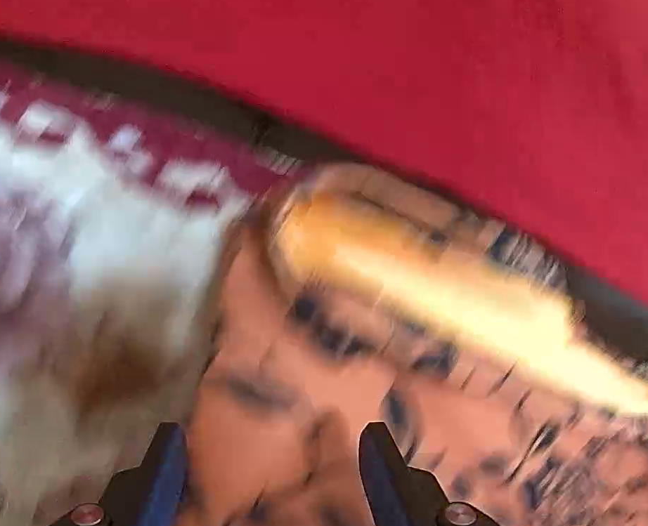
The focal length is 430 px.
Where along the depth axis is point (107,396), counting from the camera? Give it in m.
0.130 meters
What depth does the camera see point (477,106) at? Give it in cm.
25.9 centimeters
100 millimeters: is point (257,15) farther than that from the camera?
Yep
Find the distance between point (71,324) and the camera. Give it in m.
0.136 meters
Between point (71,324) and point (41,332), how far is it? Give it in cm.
1.2 centimeters
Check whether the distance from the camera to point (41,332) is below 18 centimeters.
Yep
